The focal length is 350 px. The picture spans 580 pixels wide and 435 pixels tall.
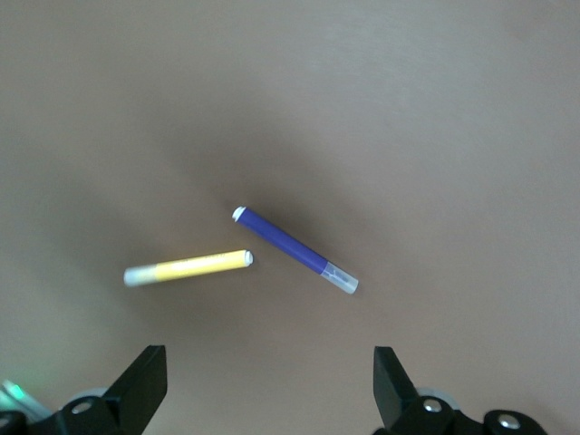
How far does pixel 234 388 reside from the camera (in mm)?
392

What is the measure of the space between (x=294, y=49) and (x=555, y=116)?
0.695 feet

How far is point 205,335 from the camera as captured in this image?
0.373 metres

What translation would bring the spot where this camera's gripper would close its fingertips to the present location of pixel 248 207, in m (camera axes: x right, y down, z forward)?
(-0.030, -0.075, 0.158)

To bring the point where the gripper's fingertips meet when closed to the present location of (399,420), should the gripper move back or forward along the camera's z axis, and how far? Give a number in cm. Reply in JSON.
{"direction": "back", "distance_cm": 6.7}

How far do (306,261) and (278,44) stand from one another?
184 millimetres

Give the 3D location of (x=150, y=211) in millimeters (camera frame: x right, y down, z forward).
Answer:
(-135, -9, 334)

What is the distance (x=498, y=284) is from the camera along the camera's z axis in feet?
1.051

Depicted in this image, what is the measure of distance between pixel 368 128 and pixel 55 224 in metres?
0.316

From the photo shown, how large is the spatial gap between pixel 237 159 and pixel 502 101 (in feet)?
0.721

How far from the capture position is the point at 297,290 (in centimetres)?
34.4

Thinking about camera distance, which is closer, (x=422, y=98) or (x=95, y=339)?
(x=422, y=98)

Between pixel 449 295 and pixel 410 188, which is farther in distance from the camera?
pixel 449 295

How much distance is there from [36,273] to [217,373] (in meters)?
0.221

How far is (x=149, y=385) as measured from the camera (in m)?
0.133

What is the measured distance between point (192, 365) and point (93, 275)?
144mm

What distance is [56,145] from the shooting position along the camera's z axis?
0.323 m

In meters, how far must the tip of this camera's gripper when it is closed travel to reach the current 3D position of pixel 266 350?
0.219

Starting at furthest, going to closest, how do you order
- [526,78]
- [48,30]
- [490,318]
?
[490,318] > [48,30] > [526,78]

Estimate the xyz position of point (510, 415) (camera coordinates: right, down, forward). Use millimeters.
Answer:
(60, 54, 96)

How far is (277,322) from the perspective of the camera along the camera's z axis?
358mm

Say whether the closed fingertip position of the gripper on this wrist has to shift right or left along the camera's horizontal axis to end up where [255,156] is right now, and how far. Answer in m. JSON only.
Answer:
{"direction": "left", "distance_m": 0.023}

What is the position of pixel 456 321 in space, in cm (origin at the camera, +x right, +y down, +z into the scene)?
(15.8, 9.6, 33.7)

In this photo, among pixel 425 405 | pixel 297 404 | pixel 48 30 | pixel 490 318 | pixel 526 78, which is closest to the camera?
pixel 425 405

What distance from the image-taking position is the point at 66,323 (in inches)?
15.27

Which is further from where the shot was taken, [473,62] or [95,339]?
[95,339]

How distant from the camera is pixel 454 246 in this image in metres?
0.314
